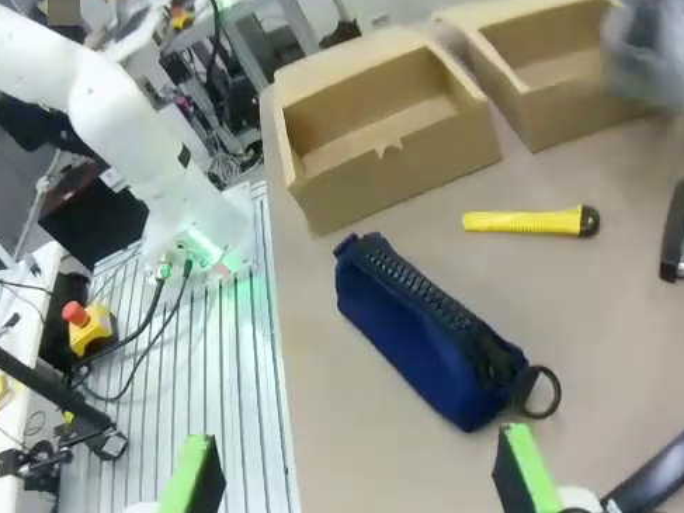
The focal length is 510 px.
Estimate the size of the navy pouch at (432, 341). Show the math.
Real span ≈ 21.9 cm
Opposite edges: (336, 265), (524, 415)
Span in the image = sqrt((524 - 336)^2 + (415 - 265)^2) = 241 px
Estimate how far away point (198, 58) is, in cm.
211.9
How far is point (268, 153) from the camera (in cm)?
76.0
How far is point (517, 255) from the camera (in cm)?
47.9
